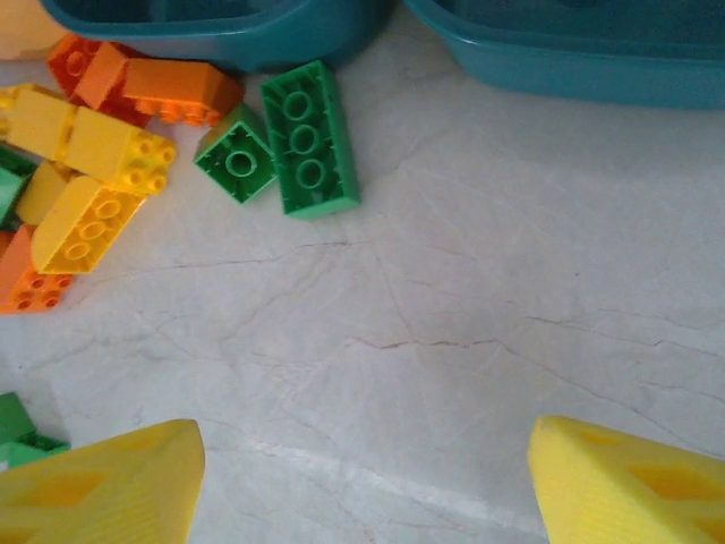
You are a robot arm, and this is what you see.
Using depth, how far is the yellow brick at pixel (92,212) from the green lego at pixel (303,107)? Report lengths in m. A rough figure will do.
Around 0.13 m, point to point.
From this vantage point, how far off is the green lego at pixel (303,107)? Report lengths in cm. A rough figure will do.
Approximately 21 cm.
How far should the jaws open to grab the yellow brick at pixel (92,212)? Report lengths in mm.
I'd put it at 36 mm.
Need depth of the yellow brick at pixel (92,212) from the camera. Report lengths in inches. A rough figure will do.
The camera is 9 in from the yellow brick at pixel (92,212).
